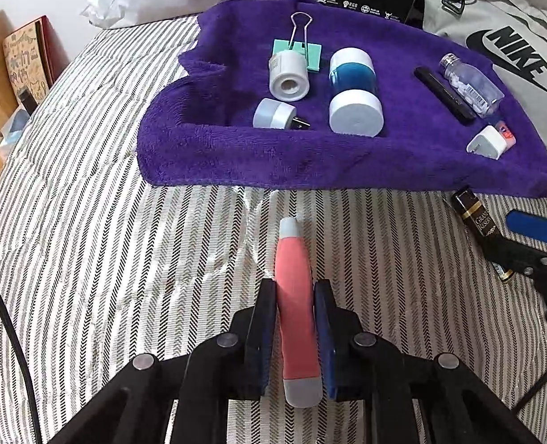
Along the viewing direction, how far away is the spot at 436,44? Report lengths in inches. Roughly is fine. Close to 9 in.
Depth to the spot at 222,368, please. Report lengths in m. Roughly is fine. 0.07 m.
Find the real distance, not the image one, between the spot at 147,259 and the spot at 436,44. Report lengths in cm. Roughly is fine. I get 37 cm.
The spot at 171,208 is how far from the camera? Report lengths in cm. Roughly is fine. It's roughly 15 cm from the lens.
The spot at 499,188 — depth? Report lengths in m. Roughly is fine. Close to 0.16 m.
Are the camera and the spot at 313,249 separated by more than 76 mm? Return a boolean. True
